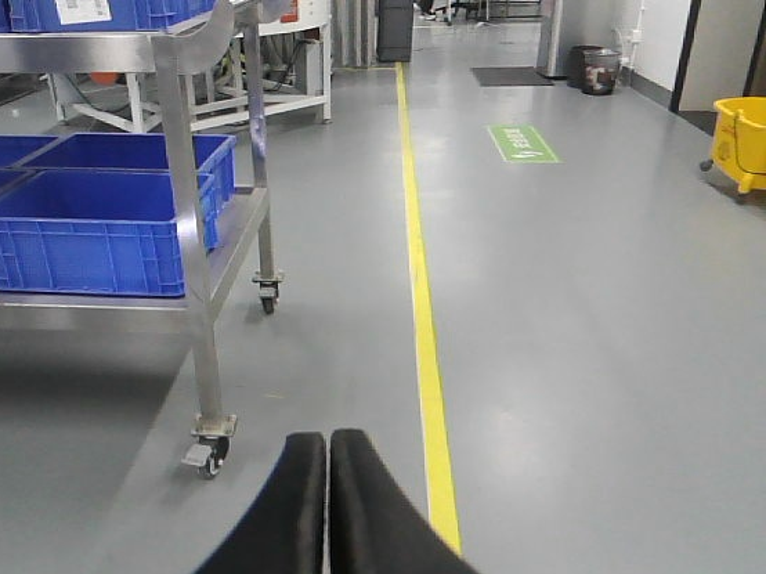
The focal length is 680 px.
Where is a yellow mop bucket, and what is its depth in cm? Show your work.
Pixel: (741, 139)
Endpoints: (732, 97), (732, 181)
Size in pixels = 181 − 97 = 84 px
Physical size ≈ 37.7 cm
Distance from the camera = focal length × physical size ÷ size in pixels = 680 × 37.7 ÷ 84 = 305.2 cm
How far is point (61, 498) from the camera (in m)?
1.421
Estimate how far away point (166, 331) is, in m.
1.330
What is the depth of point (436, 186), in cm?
317.3
